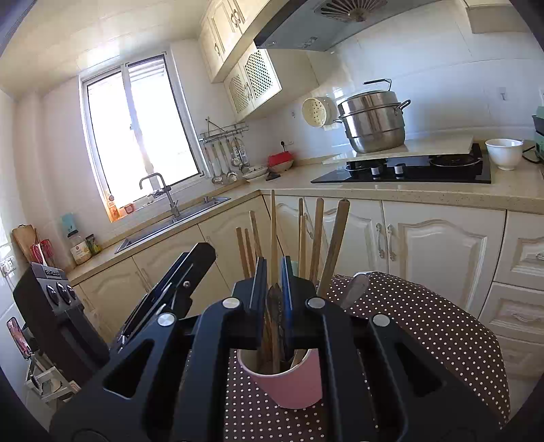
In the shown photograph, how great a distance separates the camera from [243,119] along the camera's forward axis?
5.369 ft

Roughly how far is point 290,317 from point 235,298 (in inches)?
0.95

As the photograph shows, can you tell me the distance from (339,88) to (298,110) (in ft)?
1.476

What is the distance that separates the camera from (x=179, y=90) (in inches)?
58.15

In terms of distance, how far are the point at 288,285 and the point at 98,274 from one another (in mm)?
1236

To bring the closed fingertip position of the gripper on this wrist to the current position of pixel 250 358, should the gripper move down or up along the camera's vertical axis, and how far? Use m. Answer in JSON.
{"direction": "down", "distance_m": 0.120}

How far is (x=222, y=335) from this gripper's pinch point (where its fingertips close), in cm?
7.1

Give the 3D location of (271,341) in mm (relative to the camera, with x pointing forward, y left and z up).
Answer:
(196, 1, -144)

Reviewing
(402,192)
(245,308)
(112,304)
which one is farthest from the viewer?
(112,304)

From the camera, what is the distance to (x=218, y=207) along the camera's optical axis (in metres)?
1.140

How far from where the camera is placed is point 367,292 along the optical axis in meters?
0.329

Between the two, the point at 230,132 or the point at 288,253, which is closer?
the point at 288,253

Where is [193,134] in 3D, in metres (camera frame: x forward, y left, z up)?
(1.593, 0.668, 0.628)

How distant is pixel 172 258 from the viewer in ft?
3.345

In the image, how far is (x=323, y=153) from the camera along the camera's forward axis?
1498mm

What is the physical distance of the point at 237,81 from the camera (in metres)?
1.422

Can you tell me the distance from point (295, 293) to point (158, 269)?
1.127 meters

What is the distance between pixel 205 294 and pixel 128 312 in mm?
508

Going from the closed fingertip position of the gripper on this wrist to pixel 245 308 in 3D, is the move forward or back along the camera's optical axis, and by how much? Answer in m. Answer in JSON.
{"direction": "back", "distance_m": 0.049}

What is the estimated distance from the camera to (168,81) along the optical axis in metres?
1.467

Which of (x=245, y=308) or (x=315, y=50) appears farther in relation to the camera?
(x=315, y=50)

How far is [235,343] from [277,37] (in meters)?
1.088

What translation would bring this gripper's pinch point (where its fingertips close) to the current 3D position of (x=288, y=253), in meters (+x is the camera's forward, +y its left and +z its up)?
(1.181, -0.100, -0.244)

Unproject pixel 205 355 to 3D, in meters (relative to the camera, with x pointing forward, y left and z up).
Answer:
(0.050, 0.021, -0.044)

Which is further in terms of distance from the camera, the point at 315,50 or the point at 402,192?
the point at 315,50

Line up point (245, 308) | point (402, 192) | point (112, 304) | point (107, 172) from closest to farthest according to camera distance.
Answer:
point (245, 308) < point (402, 192) < point (112, 304) < point (107, 172)

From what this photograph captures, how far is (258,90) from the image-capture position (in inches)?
49.91
